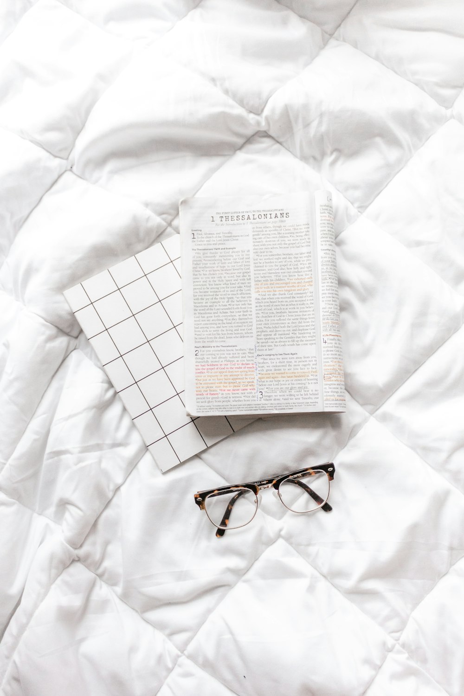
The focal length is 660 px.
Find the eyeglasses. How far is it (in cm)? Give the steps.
Location: (284, 486)
Endpoints: (201, 509), (331, 480)
Span in pixels = sqrt((331 - 201)^2 + (509 - 480)^2) = 133 px
Real span: about 13.0 cm
Distance = focal length * real span / span in pixels = 660 * 13.0 / 133 = 64.5 cm
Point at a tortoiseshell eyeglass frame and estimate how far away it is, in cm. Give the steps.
Location: (263, 485)
Endpoints: (200, 507), (331, 478)
Span in pixels = sqrt((331 - 200)^2 + (507 - 478)^2) = 134 px
Real span: about 13.1 cm
Distance = focal length * real span / span in pixels = 660 * 13.1 / 134 = 64.5 cm
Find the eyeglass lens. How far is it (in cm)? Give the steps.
Location: (231, 508)
Endpoints: (206, 512), (257, 503)
Span in pixels = sqrt((257 - 206)^2 + (512 - 503)^2) = 52 px
Real span: about 5.1 cm
Distance = focal length * real span / span in pixels = 660 * 5.1 / 52 = 64.7 cm
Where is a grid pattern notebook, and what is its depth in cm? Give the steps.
Location: (147, 349)
Endpoints: (118, 264), (185, 458)
Span in pixels = sqrt((185 - 118)^2 + (458 - 264)^2) = 205 px
Real span: about 20.9 cm
Distance = focal length * real span / span in pixels = 660 * 20.9 / 205 = 67.3 cm
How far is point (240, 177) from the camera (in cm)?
70.4
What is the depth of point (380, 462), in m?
0.643
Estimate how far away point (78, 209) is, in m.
0.692
